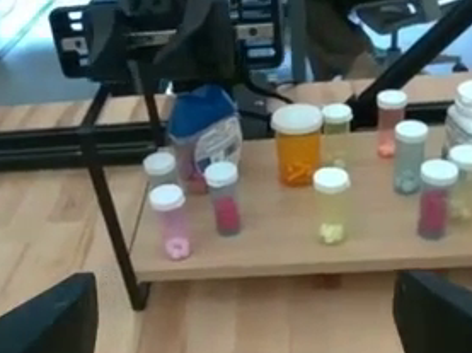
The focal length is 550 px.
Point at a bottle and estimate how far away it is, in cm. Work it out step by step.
Pixel: (411, 133)
Edge pixels: (408, 194), (412, 120)
Span in pixels = sqrt((412 - 408)**2 + (194 - 120)**2) = 74 px
True span ~ 6.7 cm
Depth = focal length * true span / span in pixels = 550 * 6.7 / 74 = 49.8 cm
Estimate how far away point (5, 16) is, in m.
4.086
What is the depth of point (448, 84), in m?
0.708
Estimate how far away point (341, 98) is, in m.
0.736
